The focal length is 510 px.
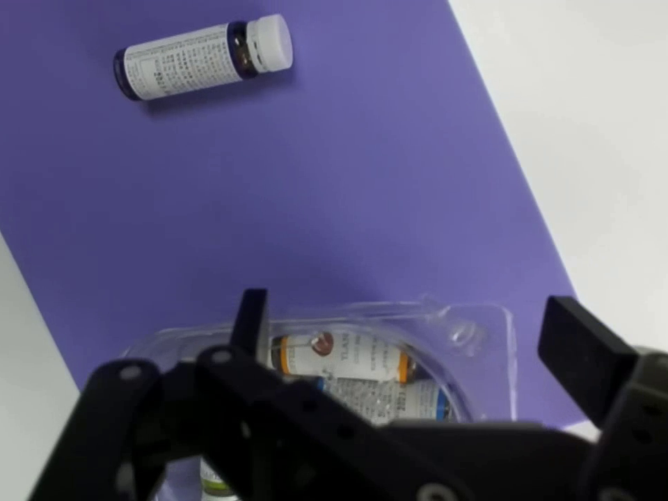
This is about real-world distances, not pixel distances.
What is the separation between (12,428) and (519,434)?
32.2 cm

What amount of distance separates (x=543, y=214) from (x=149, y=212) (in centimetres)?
19.0

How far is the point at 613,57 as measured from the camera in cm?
21.0

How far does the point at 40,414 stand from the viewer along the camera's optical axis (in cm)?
29.9

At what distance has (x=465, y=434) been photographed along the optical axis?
0.10 metres

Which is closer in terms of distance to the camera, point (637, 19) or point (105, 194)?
point (637, 19)

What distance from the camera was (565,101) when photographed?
21.6cm

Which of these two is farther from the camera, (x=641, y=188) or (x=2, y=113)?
(x=2, y=113)

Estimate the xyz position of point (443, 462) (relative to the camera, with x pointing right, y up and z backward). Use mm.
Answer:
(18, -35, -85)

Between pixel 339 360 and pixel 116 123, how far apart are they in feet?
0.54

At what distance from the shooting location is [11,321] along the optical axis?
0.29 m

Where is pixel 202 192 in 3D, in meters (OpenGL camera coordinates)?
(-0.066, 0.029, -0.255)

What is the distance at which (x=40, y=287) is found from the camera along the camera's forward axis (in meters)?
0.28

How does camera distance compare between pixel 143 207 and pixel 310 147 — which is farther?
pixel 143 207

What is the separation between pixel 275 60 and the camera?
218 mm

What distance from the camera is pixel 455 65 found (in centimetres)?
22.2

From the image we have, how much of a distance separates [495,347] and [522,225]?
5.7 centimetres
